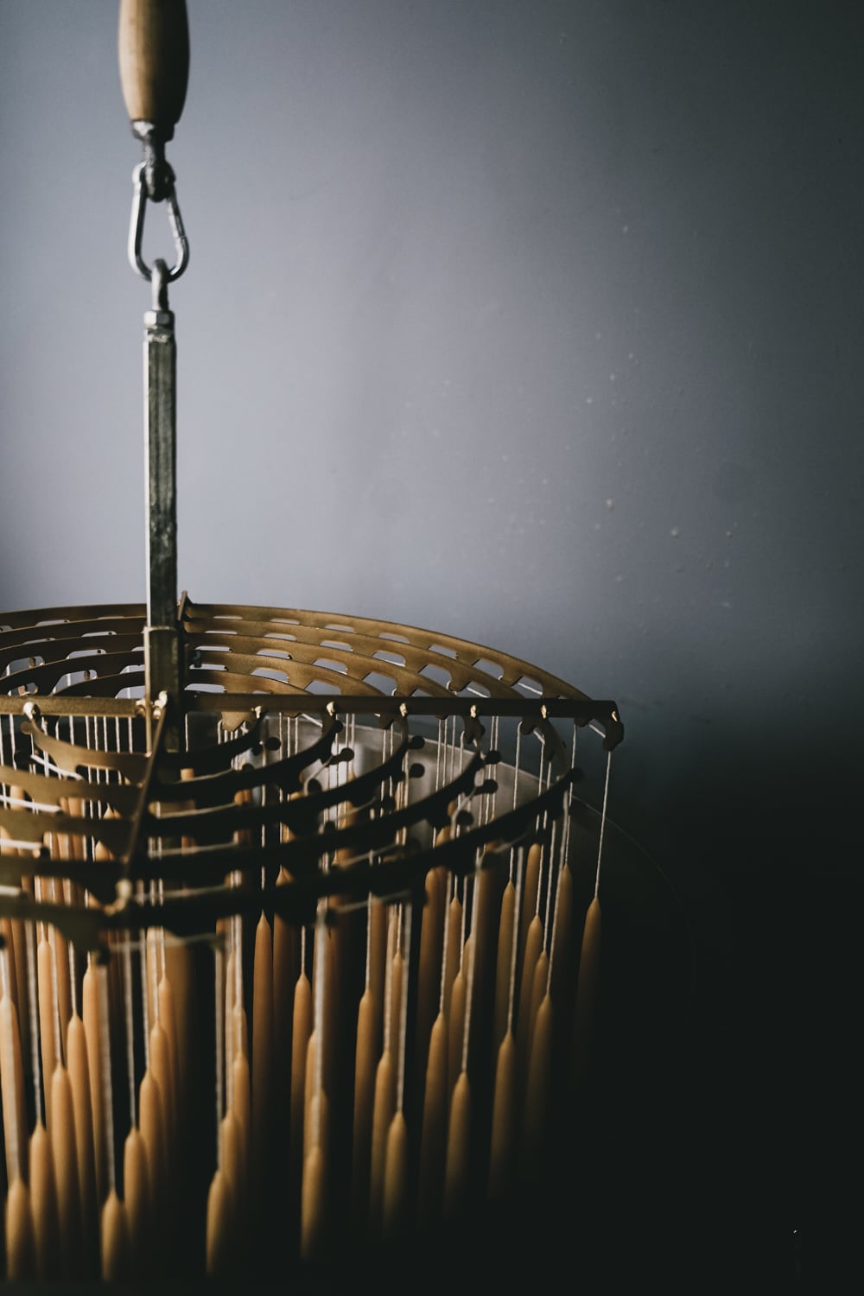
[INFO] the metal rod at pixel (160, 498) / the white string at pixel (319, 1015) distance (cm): 36
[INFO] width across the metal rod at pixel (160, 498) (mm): 18
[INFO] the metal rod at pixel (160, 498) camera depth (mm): 769
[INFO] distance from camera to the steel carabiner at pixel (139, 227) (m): 0.70
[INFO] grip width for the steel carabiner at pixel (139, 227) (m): 0.03
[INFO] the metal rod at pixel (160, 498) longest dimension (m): 0.33
